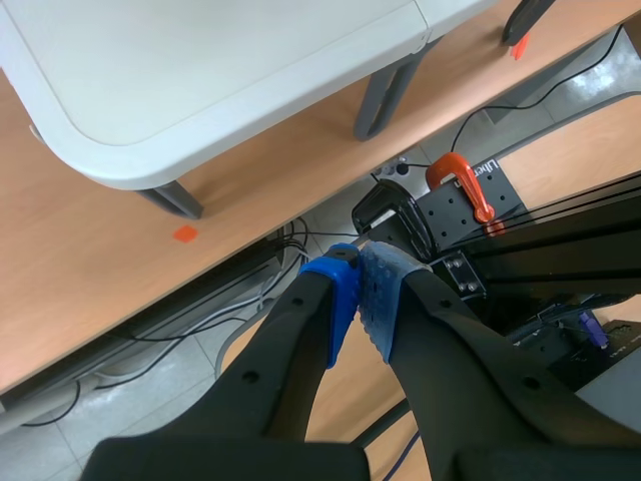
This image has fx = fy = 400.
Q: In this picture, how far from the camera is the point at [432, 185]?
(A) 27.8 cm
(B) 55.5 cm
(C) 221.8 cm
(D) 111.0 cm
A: (B) 55.5 cm
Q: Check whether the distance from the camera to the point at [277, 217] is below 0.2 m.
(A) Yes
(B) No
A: (B) No
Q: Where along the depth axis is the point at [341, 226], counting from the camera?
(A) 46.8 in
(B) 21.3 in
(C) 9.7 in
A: (A) 46.8 in
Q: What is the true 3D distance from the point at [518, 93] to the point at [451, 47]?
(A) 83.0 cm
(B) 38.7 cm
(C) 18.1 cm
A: (A) 83.0 cm
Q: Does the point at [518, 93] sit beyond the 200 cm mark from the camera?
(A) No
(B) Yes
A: (A) No
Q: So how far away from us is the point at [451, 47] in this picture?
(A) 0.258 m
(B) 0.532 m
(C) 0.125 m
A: (B) 0.532 m
